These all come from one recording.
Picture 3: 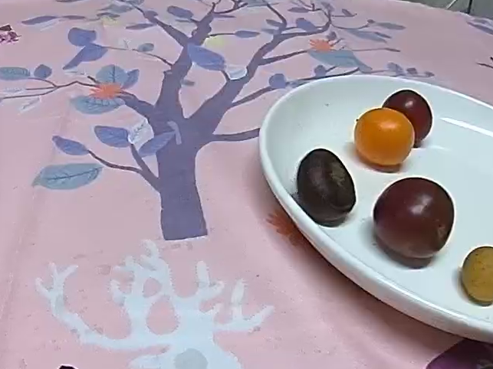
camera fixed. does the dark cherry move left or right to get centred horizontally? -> Left
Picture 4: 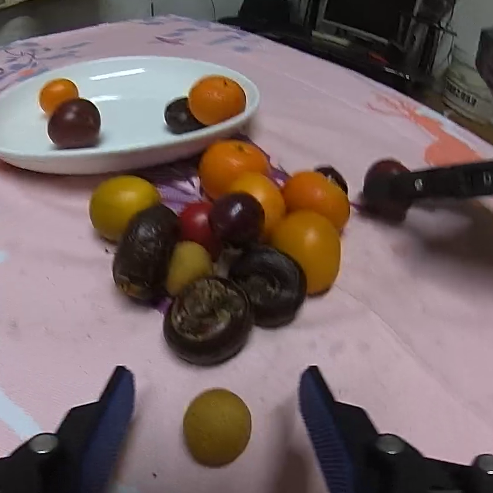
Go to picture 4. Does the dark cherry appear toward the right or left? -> Left
